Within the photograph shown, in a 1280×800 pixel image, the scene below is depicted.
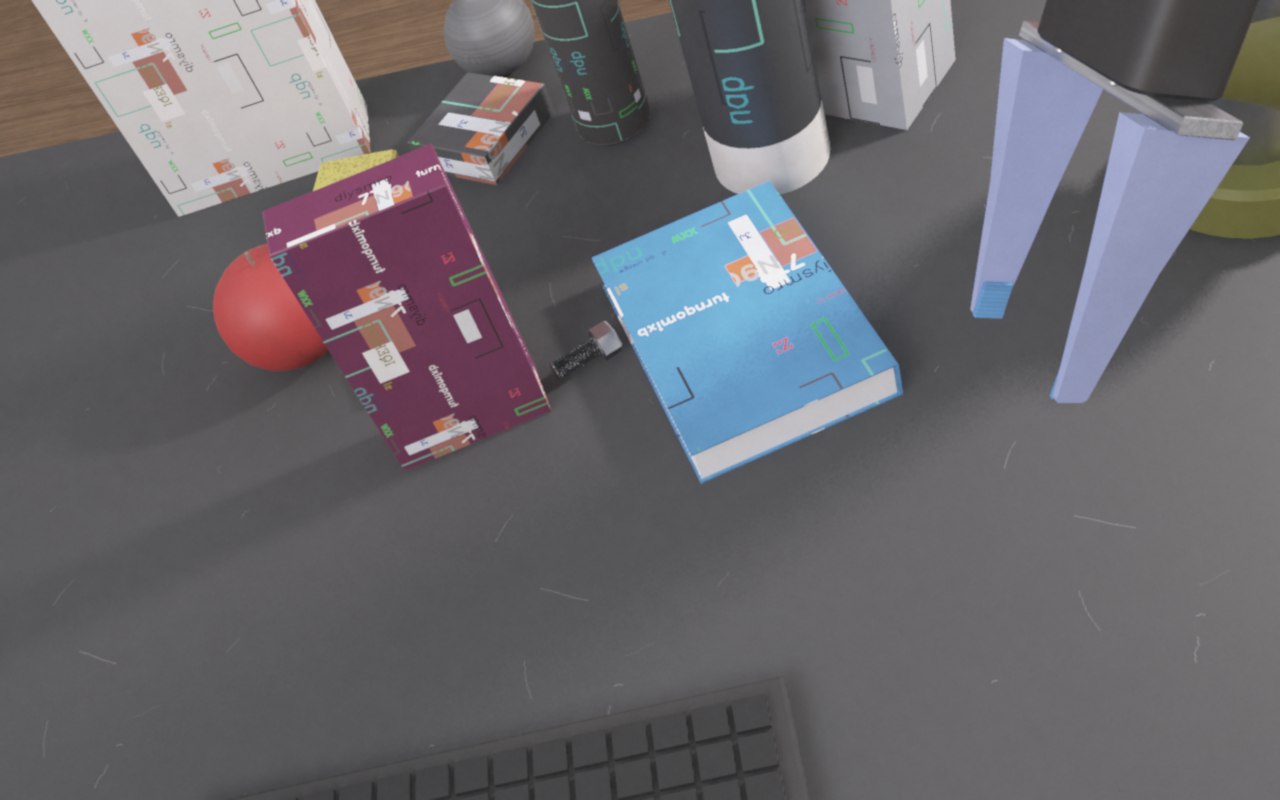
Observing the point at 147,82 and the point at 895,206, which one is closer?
the point at 895,206

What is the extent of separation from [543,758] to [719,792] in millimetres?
85

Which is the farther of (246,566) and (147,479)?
(147,479)

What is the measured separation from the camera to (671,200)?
34.31 inches

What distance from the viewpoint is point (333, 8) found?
9.500 ft

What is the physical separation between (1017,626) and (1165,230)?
249mm

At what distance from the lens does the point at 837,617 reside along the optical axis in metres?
0.646

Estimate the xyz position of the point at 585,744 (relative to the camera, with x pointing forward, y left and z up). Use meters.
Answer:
(0.617, 0.025, -0.158)

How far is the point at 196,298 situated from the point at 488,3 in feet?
0.960

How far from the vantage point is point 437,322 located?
2.319ft

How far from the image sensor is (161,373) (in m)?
0.887

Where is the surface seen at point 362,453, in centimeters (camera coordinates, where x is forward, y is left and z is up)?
(79.5, 16.4, -3.2)

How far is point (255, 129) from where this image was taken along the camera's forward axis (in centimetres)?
95.4

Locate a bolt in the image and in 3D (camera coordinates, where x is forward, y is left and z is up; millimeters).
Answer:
(589, 350), at (785, 29, 29)

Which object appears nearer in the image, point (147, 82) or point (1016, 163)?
point (1016, 163)

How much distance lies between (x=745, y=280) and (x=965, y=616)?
240 mm

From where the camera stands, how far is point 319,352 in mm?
832

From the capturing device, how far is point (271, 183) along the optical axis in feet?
3.246
